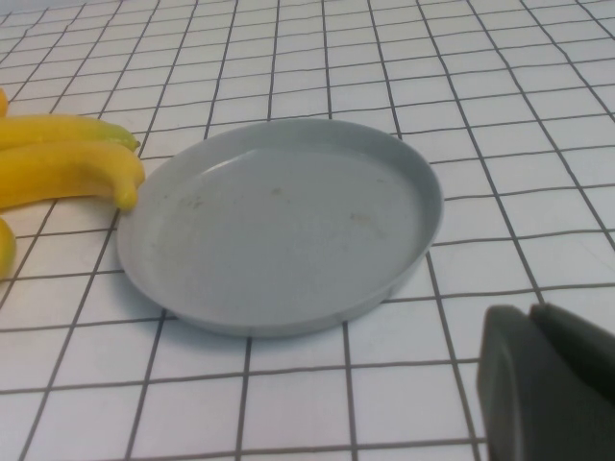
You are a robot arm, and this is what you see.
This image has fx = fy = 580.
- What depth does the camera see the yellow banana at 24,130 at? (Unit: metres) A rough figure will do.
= 0.42
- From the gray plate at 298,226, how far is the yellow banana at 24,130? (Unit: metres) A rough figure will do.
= 0.22
